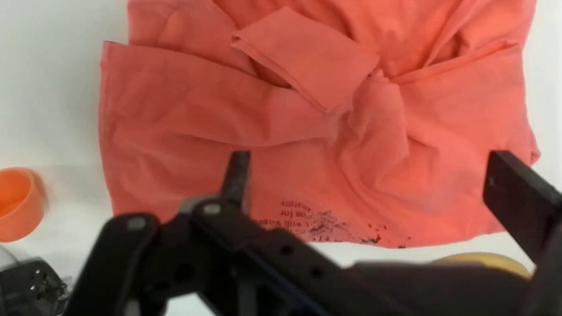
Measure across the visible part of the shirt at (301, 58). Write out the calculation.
Real span ≈ 31.2 cm
Edges: (106, 43), (523, 76)
Span in pixels = sqrt((523 - 106)^2 + (76 - 43)^2) = 418 px
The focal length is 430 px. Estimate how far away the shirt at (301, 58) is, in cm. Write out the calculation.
Distance from the camera = focal length * real span / span in pixels = 430 * 31.2 / 418 = 32.1 cm
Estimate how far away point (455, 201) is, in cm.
35.6
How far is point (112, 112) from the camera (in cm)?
33.8
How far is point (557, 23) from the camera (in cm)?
33.8
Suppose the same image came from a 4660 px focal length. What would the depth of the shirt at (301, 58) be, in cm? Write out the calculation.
Distance from the camera = focal length * real span / span in pixels = 4660 * 31.2 / 418 = 347.8 cm
